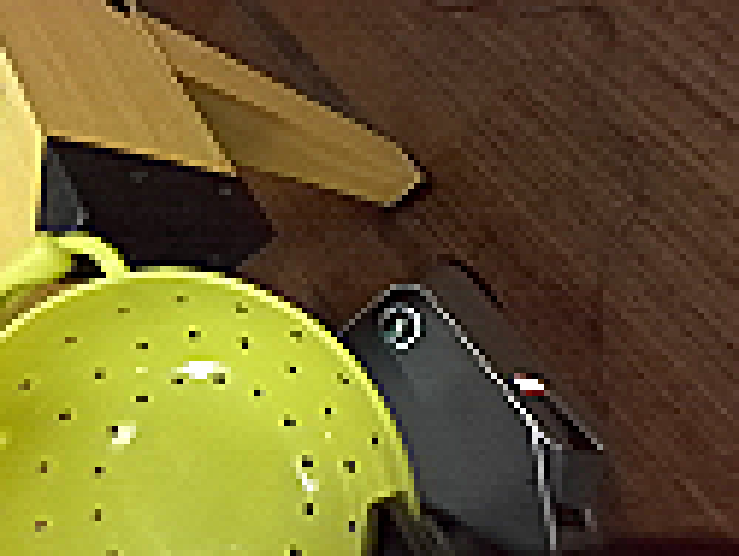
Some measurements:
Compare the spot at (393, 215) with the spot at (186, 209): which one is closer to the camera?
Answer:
I'd say the spot at (186, 209).
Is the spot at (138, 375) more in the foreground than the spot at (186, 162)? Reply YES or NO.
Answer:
YES
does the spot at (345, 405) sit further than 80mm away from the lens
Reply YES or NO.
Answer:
YES
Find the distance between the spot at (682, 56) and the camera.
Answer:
Its depth is about 807mm.
